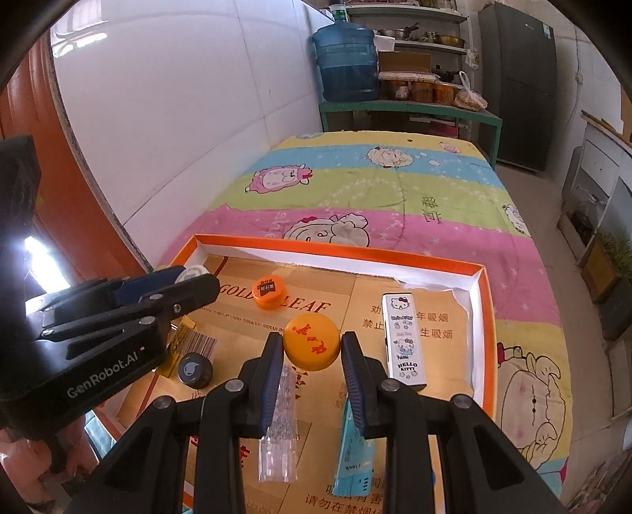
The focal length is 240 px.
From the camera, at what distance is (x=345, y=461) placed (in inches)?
4.47

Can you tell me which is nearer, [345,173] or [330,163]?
[345,173]

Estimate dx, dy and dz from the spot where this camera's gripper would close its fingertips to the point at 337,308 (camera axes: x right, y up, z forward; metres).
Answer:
(0.018, 0.010, 0.072)

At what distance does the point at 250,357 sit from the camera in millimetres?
180

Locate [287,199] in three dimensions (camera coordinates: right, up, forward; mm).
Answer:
(-39, 111, 338)

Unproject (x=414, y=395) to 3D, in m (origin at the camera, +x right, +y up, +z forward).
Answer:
(0.034, -0.041, 0.071)

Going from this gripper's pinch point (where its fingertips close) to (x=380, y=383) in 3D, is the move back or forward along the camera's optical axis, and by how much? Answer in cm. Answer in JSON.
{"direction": "back", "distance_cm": 4.9}

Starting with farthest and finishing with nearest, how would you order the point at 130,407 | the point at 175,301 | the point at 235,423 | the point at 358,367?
the point at 130,407
the point at 175,301
the point at 358,367
the point at 235,423

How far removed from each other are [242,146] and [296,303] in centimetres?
41.8

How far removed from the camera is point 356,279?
219mm

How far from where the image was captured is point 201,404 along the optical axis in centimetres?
7.2

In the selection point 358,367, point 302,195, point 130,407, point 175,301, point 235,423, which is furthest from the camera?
point 302,195

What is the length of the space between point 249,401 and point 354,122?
1907 mm

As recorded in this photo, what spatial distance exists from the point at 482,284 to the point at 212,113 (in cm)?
48.9

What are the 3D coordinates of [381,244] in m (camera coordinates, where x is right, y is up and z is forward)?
(0.070, 0.033, 0.246)

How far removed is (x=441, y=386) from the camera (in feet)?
0.46

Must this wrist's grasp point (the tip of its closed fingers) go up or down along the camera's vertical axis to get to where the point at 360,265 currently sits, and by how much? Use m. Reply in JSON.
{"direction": "up", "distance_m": 0.046}

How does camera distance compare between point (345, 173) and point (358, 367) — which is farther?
point (345, 173)

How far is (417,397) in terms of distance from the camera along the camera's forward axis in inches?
2.77

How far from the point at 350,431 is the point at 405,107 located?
42.82 inches

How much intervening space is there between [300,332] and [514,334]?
0.18 metres

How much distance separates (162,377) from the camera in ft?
0.58

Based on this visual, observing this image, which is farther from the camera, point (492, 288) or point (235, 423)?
point (492, 288)

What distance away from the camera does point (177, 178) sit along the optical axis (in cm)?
31.6

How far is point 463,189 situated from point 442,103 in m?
0.84

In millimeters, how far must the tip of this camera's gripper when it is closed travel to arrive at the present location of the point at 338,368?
50

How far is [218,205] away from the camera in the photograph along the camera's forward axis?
1.213 ft
